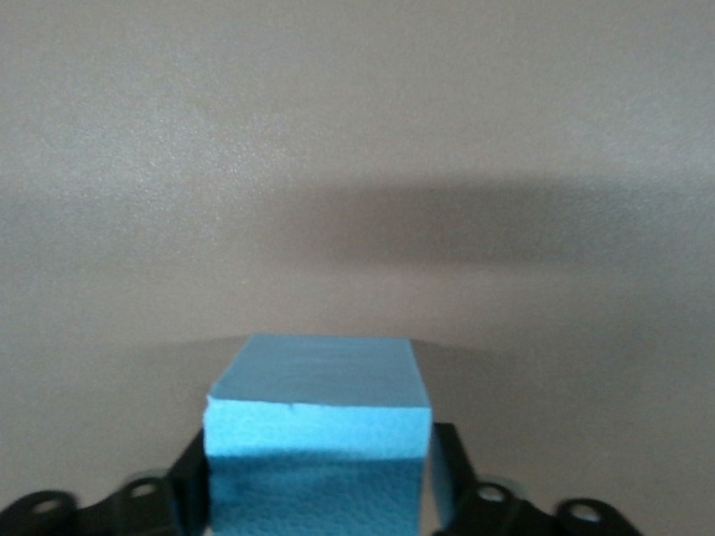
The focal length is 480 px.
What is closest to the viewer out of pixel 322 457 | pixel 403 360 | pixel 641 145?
pixel 322 457

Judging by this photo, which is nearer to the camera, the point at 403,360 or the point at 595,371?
the point at 403,360

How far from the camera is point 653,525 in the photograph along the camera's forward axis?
7.42 inches

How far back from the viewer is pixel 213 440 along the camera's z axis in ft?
0.380

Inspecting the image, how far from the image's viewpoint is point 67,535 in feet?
0.329

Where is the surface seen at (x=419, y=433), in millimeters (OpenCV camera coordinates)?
(15, 40, 114)

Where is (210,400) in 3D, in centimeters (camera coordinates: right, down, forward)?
(-3.6, 3.2, 11.5)

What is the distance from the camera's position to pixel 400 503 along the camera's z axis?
11.6cm

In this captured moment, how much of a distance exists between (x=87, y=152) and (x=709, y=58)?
21.9 centimetres

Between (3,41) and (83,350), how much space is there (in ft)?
0.361

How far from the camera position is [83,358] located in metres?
0.178

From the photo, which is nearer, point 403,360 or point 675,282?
point 403,360

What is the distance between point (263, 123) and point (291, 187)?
0.079ft

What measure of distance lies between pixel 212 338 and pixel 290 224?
51 millimetres

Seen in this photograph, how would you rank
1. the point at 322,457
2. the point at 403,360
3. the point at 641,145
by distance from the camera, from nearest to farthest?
the point at 322,457, the point at 403,360, the point at 641,145

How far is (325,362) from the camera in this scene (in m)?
0.143

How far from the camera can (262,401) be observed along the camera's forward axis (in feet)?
0.374

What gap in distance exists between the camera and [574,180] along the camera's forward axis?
171 millimetres

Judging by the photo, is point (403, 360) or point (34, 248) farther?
point (34, 248)

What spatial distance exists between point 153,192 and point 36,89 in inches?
2.03

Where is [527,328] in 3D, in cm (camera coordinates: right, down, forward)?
(6.3, 2.3, 17.8)

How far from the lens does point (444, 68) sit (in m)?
0.166

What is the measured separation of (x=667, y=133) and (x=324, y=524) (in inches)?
6.72
